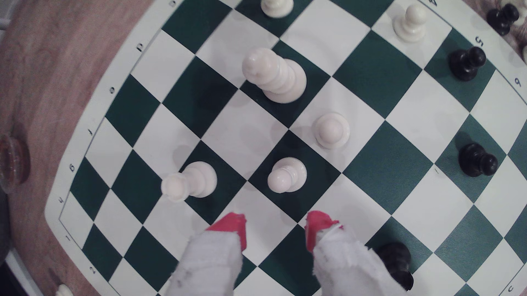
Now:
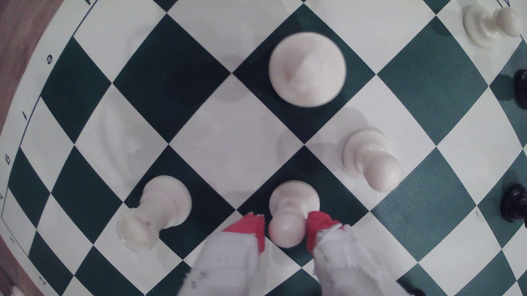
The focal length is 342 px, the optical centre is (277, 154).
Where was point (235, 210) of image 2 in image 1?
[247, 180]
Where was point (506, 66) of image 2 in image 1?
[438, 51]
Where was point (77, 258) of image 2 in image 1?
[127, 240]
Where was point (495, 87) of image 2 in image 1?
[429, 69]
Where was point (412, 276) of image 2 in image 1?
[389, 229]
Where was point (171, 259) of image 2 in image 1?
[201, 226]
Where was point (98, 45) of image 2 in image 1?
[150, 78]
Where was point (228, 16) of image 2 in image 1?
[234, 53]
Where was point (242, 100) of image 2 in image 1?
[246, 105]
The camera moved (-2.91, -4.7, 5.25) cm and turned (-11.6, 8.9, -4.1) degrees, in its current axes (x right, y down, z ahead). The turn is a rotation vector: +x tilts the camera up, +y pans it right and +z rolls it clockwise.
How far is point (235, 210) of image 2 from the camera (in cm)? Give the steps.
Match in image 1: (247, 180)
Lens distortion: small
With the camera's turn undone = (247, 180) rotated by (11.6, -8.9, 4.1) degrees = (192, 106)
Parallax in y = 106 - 210 = -104 px
Pixels from centre = 106 - 154 = -48 px
Depth = (focal length * move down - pixels from centre * move ahead) / parallax = (342 * (-4.7) - (-48) * 5.25) / (-104) = (-1607.4 - (-252)) / (-104) = -1355.4 / (-104) = 13.0 cm
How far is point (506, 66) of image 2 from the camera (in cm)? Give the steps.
Match in image 1: (438, 51)
Lens distortion: too large to triangulate
Depth by eye: about 10.8 cm
